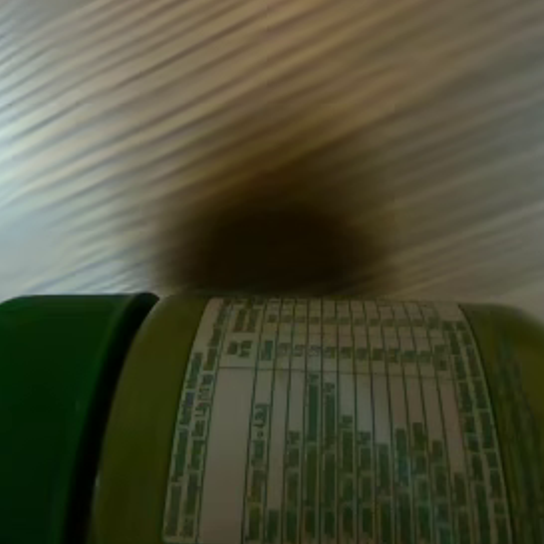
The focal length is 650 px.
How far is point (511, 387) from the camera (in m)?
0.07
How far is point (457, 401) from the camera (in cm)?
6.9
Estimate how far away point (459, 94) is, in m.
0.12
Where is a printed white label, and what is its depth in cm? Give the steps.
Location: (335, 457)
Endpoints: (179, 416), (495, 435)
Span in pixels = sqrt((495 - 179)**2 + (435 - 416)**2) = 317 px
Actual span ~ 3.3 cm
Depth = focal length * actual span / span in pixels = 650 * 3.3 / 317 = 6.8 cm
